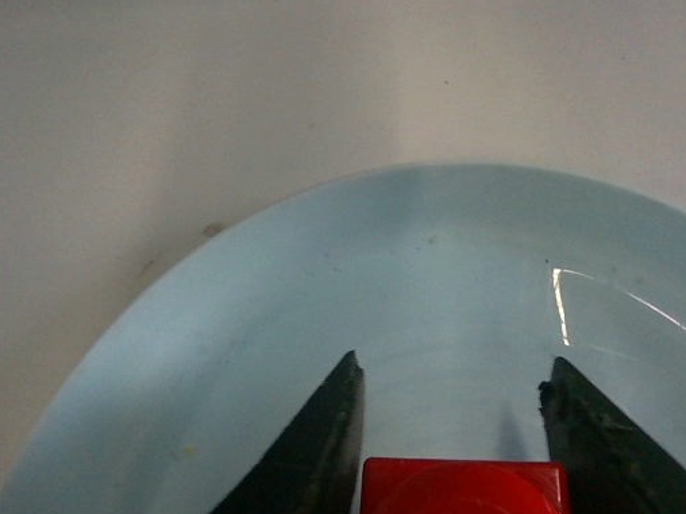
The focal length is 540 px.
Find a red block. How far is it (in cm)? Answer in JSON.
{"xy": [427, 510], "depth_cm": 6.5}
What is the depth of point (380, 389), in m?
0.12
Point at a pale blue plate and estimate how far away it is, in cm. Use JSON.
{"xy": [461, 274], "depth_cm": 13.6}
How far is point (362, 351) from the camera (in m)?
0.13
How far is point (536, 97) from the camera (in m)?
0.17
